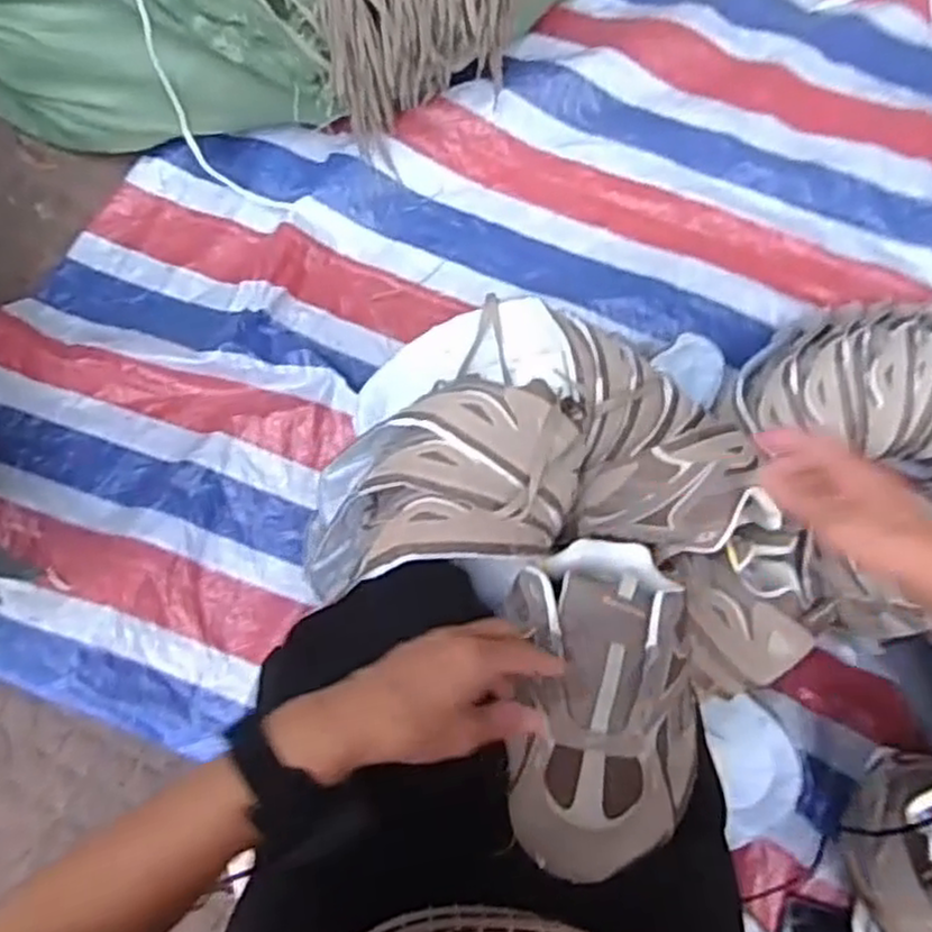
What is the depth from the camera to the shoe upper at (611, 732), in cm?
56.5
